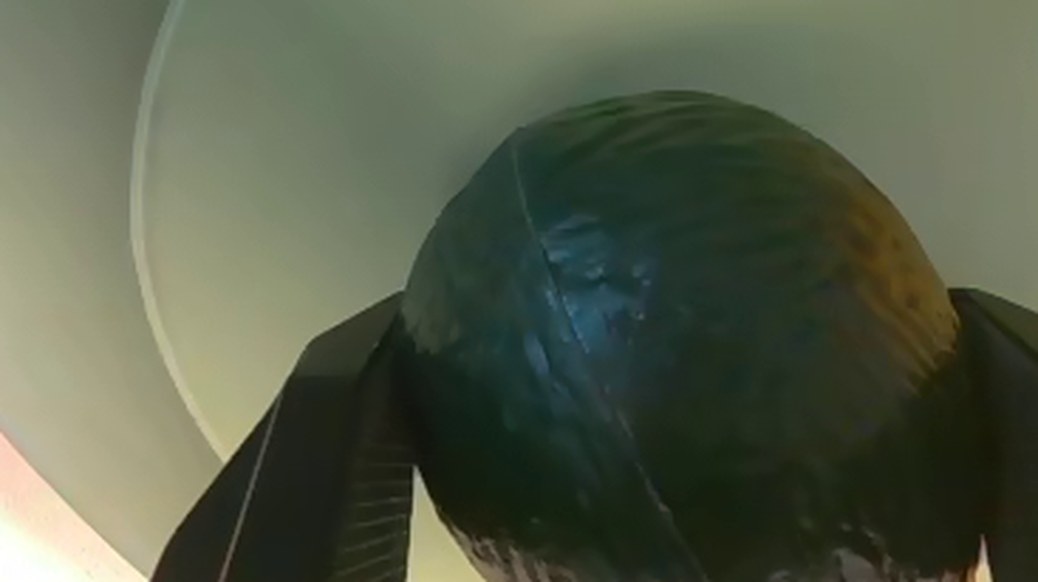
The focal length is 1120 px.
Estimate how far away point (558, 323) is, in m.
0.096
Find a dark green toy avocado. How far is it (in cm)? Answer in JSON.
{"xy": [688, 377], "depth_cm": 9.4}
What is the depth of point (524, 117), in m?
0.134
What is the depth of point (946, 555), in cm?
10.4
